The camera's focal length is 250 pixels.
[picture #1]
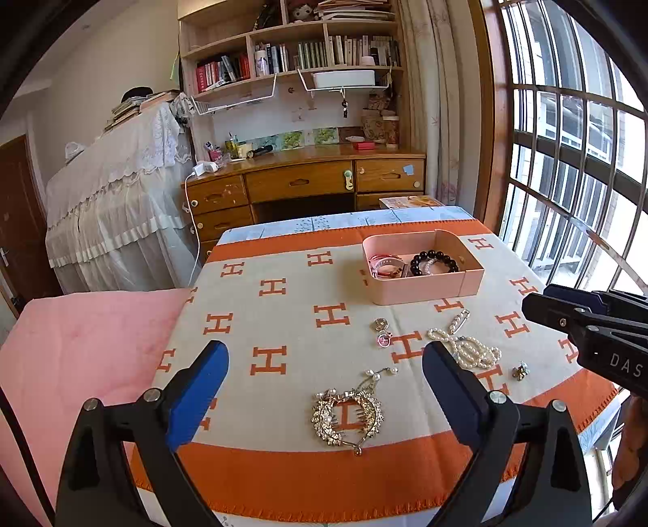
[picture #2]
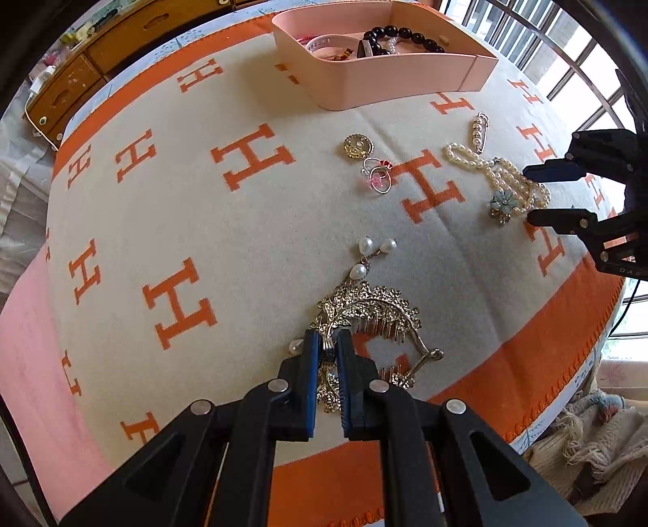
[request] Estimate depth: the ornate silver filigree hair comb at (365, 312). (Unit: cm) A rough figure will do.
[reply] 13 cm.
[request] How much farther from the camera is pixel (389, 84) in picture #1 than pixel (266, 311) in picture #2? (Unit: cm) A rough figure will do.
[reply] 83 cm.
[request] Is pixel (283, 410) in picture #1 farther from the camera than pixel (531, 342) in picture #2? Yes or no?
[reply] Yes.
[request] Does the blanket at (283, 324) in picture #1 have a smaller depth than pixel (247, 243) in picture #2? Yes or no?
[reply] No.
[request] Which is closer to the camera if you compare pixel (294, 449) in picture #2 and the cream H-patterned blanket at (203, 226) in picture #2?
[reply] Pixel (294, 449) in picture #2.
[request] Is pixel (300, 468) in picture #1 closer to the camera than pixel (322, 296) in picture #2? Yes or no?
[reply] No.
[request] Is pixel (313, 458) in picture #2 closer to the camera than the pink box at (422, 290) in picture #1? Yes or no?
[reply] Yes.
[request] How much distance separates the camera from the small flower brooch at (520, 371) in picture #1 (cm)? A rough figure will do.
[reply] 22 cm.
